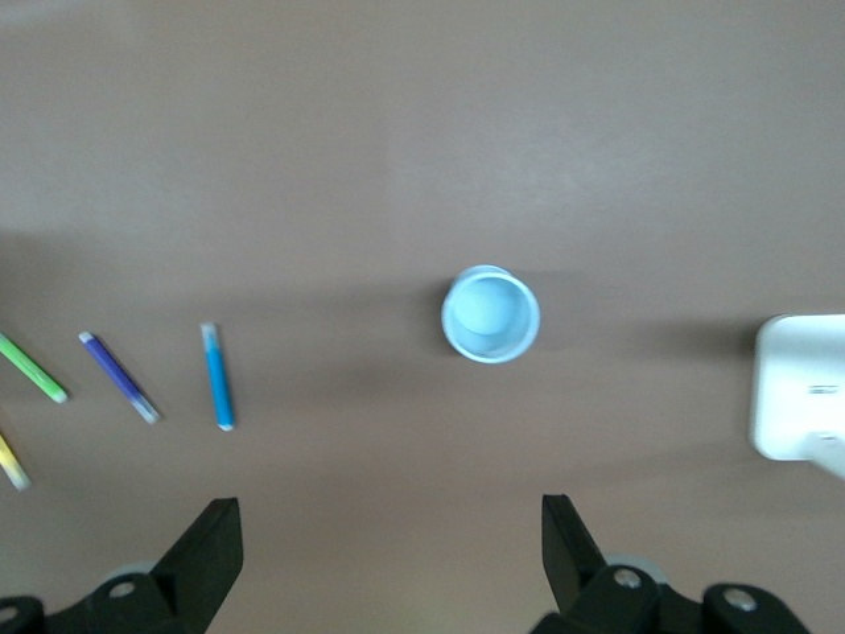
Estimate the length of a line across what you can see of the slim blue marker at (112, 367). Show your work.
True size ≈ 13.7 cm
Edges: (83, 333), (156, 420)
Size in pixels = sqrt((156 - 83)^2 + (420 - 333)^2) = 114 px
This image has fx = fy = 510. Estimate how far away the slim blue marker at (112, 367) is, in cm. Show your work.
Distance = focal length * true size / size in pixels = 510 * 13.7 / 114 = 61.3 cm
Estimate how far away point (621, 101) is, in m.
0.534
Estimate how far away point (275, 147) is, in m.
0.567
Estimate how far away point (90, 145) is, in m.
0.581
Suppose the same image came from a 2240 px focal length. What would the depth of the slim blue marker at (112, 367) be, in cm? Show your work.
Distance = focal length * true size / size in pixels = 2240 * 13.7 / 114 = 269.2 cm
